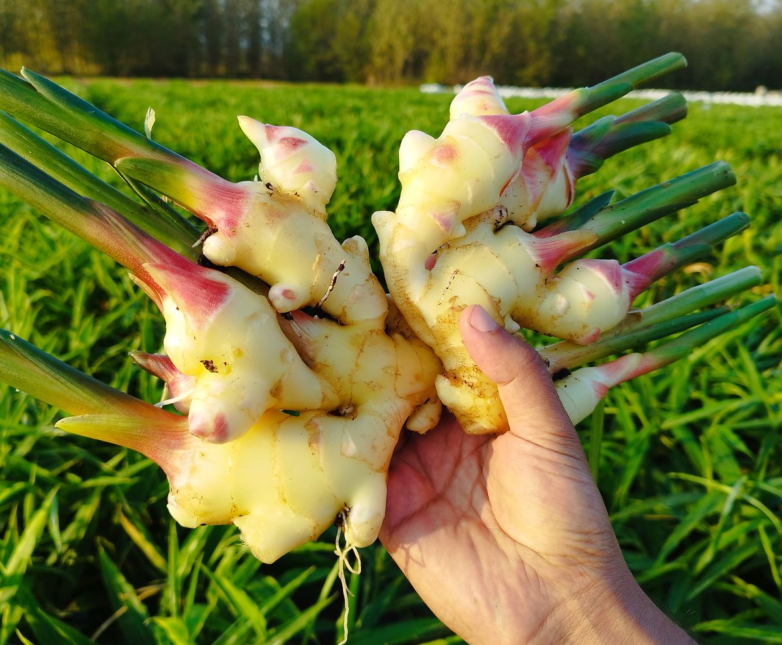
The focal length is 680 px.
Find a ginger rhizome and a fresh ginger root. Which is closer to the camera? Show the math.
Ginger rhizome: at (504, 242), depth ≈ 27.3 cm
Fresh ginger root: at (290, 364), depth ≈ 24.5 cm
Compare the depths: 24.5 < 27.3
Closer: fresh ginger root
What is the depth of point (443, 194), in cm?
25.6
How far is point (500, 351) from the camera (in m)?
0.26
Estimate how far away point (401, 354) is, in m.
0.28
